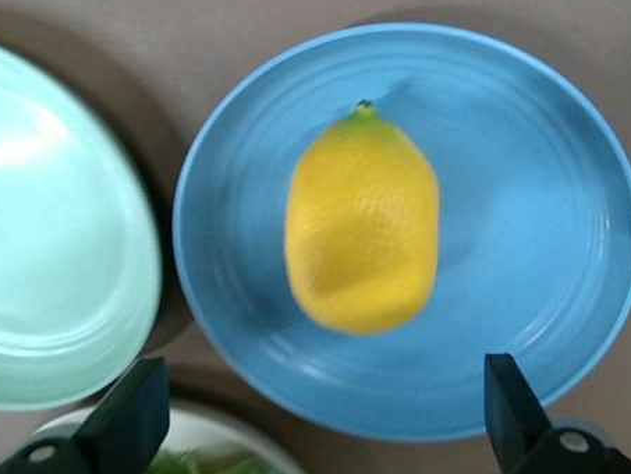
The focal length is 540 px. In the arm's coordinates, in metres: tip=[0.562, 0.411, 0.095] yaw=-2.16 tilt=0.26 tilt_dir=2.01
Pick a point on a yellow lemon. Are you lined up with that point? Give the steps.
Yellow lemon: pixel (362, 220)
Going straight down, the gripper lands at: (345, 298)
Gap right in the picture: about 0.006 m
Gap up in the picture: about 0.029 m
Picture right, in the arm's axes = (cos(yaw), sin(yaw)) = (cos(-2.16), sin(-2.16)) = (-0.556, -0.831)
Picture up, in the arm's axes = (-sin(yaw), cos(yaw)) = (0.831, -0.556)
Move = gap right * picture right + gap up * picture up = 0.006 * (-0.556, -0.831) + 0.029 * (0.831, -0.556) = (0.021, -0.021) m
New position = tip + move = (0.562, 0.411) + (0.021, -0.021) = (0.583, 0.390) m
Length of the move = sqrt(0.021^2 + (-0.021)^2) = 0.030 m
Lined up (within 0.02 m)? 0.030 >= 0.02, so no
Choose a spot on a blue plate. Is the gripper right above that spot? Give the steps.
Blue plate: pixel (541, 193)
Going straight down, the gripper lands at: (345, 298)
Gap right in the picture: about 0.076 m
Gap up in the picture: about 0.024 m
Picture right, in the arm's axes = (cos(yaw), sin(yaw)) = (cos(-2.16), sin(-2.16)) = (-0.556, -0.831)
Picture up, in the arm's axes = (-sin(yaw), cos(yaw)) = (0.831, -0.556)
Move = gap right * picture right + gap up * picture up = 0.076 * (-0.556, -0.831) + 0.024 * (0.831, -0.556) = (-0.022, -0.076) m
New position = tip + move = (0.562, 0.411) + (-0.022, -0.076) = (0.540, 0.335) m
Length of the move = sqrt((-0.022)^2 + (-0.076)^2) = 0.079 m
Lined up (within 0.02 m)? 0.079 >= 0.02, so no
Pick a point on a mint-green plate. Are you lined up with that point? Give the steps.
Mint-green plate: pixel (11, 248)
Going straight down, the gripper lands at: (345, 298)
Gap right in the picture: about -0.179 m
Gap up in the picture: about -0.017 m (as if seen from straight overhead; perspective puts the point's pixel above the landing spot)
Picture right, in the arm's axes = (cos(yaw), sin(yaw)) = (cos(-2.16), sin(-2.16)) = (-0.556, -0.831)
Picture up, in the arm's axes = (-sin(yaw), cos(yaw)) = (0.831, -0.556)
Move = gap right * picture right + gap up * picture up = -0.179 * (-0.556, -0.831) + (-0.017) * (0.831, -0.556) = (0.085, 0.158) m
New position = tip + move = (0.562, 0.411) + (0.085, 0.158) = (0.647, 0.569) m
Length of the move = sqrt(0.085^2 + 0.158^2) = 0.179 m
Lined up (within 0.02 m)? 0.179 >= 0.02, so no
